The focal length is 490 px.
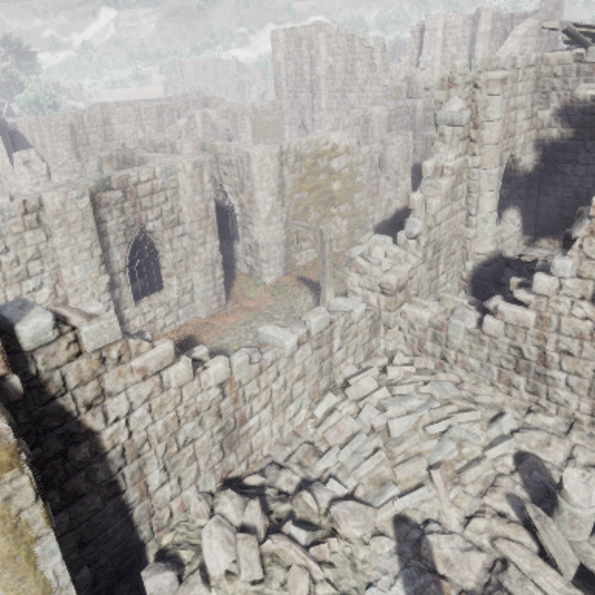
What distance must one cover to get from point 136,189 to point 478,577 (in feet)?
46.9

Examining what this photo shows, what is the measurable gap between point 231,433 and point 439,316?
587cm

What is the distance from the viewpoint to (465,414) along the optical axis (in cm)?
1039

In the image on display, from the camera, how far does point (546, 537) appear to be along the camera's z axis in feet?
26.8

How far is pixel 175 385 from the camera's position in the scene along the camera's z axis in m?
7.88

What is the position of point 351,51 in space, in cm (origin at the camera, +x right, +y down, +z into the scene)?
(422, -1966, 3839)

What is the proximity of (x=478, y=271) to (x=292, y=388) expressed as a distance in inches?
317

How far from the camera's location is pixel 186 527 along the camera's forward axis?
857 cm

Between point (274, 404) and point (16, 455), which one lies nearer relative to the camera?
point (16, 455)

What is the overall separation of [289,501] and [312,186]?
54.4ft

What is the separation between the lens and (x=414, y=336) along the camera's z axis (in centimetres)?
1282

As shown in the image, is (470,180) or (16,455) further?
(470,180)

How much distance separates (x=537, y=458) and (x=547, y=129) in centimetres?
1287

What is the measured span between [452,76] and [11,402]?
43.2ft

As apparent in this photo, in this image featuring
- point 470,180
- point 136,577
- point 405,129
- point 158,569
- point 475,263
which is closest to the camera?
point 158,569

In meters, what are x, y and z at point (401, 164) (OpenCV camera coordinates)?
(5.64, -7.44, 27.30)

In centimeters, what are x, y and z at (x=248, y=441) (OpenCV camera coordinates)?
(-100, 277, 986)

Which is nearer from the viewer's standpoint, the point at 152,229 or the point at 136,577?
the point at 136,577

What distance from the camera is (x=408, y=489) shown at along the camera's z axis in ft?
30.7

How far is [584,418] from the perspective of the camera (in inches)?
419

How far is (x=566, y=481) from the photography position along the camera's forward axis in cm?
812

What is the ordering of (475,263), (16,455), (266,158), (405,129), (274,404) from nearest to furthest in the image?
1. (16,455)
2. (274,404)
3. (475,263)
4. (266,158)
5. (405,129)

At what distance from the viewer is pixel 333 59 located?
3982 cm
